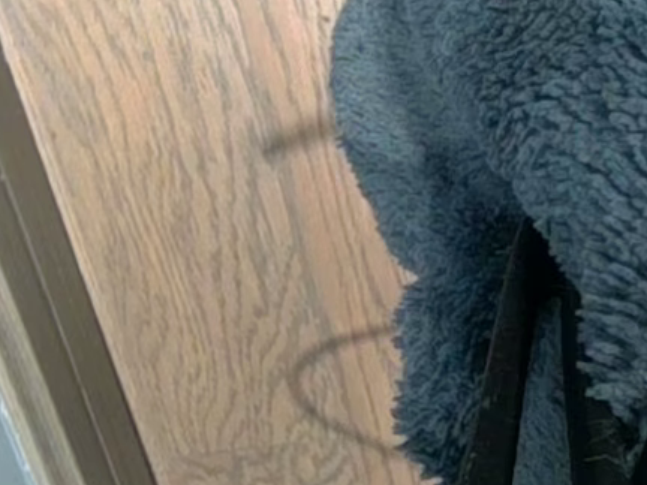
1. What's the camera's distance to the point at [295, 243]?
52.3 cm.
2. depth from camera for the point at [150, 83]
50.4 cm.
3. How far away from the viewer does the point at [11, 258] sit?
49.9 cm.
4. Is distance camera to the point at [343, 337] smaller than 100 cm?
Yes.
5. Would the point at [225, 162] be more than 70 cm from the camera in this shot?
No.
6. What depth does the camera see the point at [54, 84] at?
51.4 cm.
